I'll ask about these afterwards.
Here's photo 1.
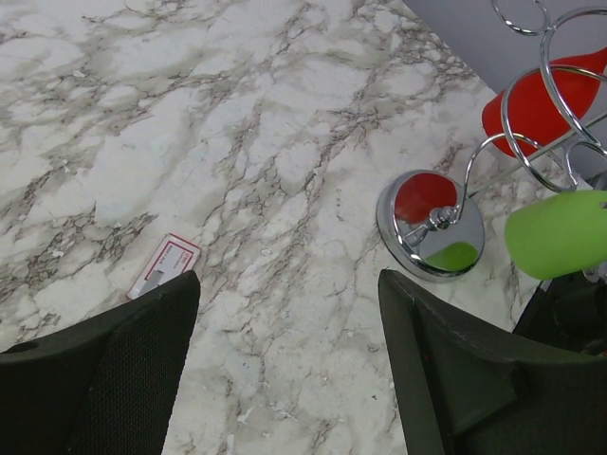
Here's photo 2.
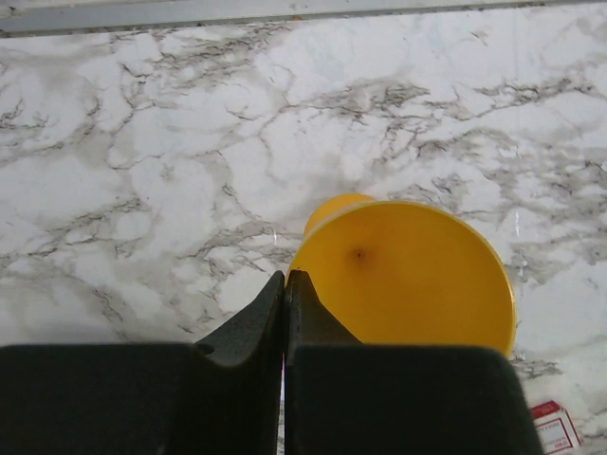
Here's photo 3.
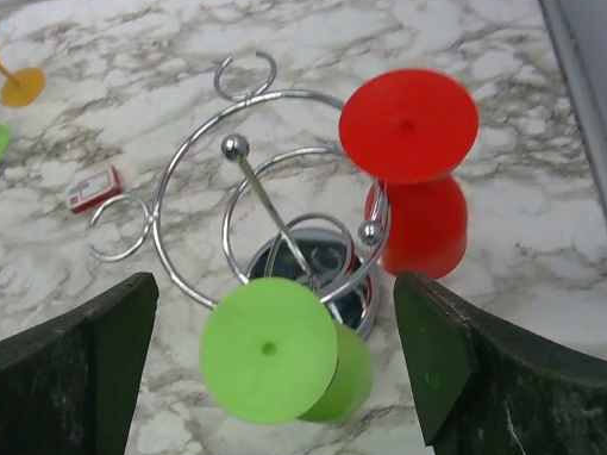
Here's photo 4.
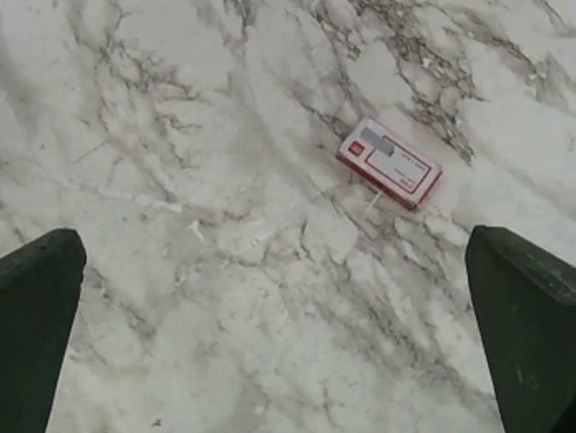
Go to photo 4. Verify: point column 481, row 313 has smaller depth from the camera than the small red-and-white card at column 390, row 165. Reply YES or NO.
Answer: YES.
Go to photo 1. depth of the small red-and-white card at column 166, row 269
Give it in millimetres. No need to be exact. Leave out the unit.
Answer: 341
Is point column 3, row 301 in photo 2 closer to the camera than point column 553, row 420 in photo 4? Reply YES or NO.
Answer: NO.
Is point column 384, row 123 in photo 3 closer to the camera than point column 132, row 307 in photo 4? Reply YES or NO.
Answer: YES.
